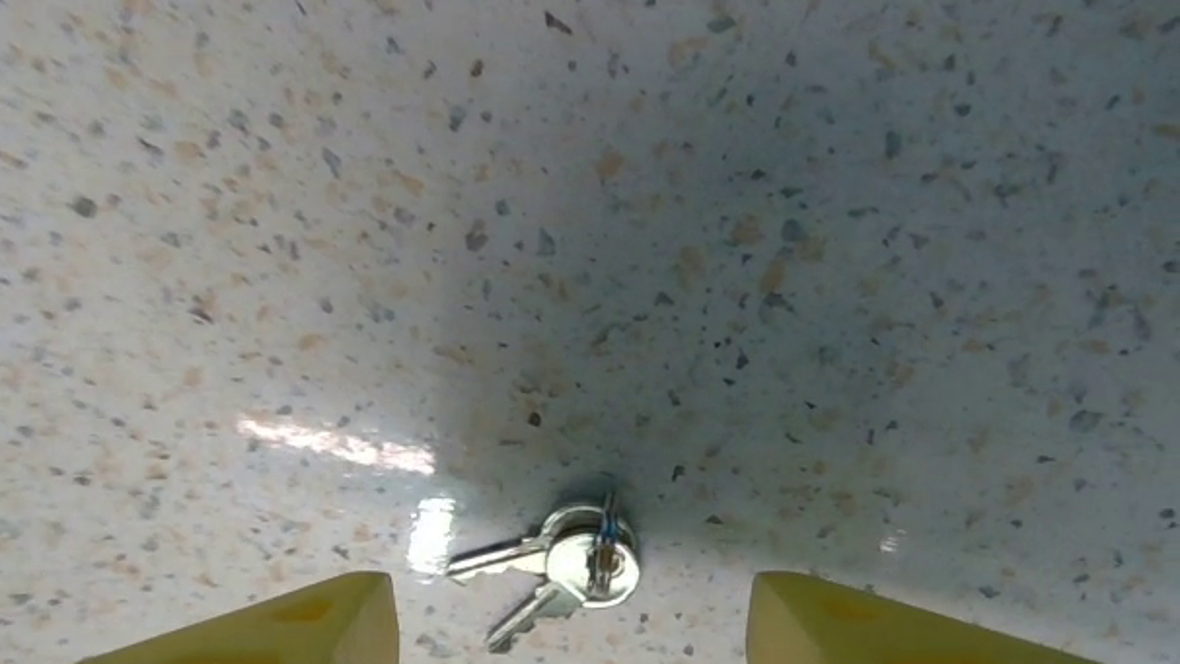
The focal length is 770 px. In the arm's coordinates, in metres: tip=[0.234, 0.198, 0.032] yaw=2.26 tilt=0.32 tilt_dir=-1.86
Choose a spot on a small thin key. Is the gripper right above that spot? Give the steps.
Small thin key: pixel (550, 600)
Where the gripper would land: (596, 532)
Gap right in the image ≈ -0.007 m
Gap up in the image ≈ -0.013 m
Image right, in the arm's axes = (cos(yaw), sin(yaw)) = (cos(2.26), sin(2.26)) = (-0.636, 0.772)
Image up, in the arm's axes = (-sin(yaw), cos(yaw)) = (-0.772, -0.636)
Move = gap right * image right + gap up * image up = -0.007 * (-0.636, 0.772) + (-0.013) * (-0.772, -0.636) = (0.014, 0.003) m
New position = tip + move = (0.234, 0.198) + (0.014, 0.003) = (0.248, 0.201) m
Distance to move = sqrt(0.014^2 + 0.003^2) = 0.014 m
Lined up (within 0.02 m)? 0.014 < 0.02, so yes
